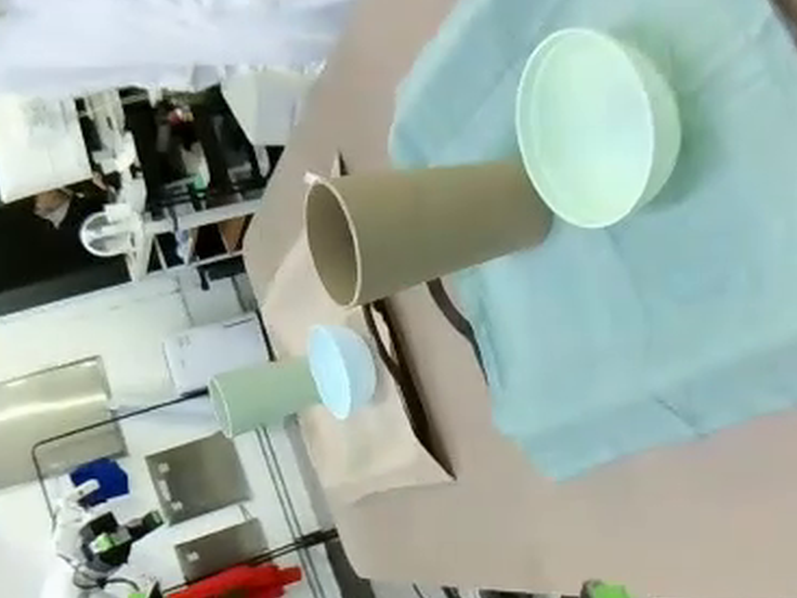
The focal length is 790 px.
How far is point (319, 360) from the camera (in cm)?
93.1
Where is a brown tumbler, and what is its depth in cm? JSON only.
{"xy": [399, 228], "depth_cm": 48.1}
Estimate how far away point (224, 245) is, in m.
3.87
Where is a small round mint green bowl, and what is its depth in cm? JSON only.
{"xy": [596, 107], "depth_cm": 45.0}
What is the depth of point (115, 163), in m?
3.19
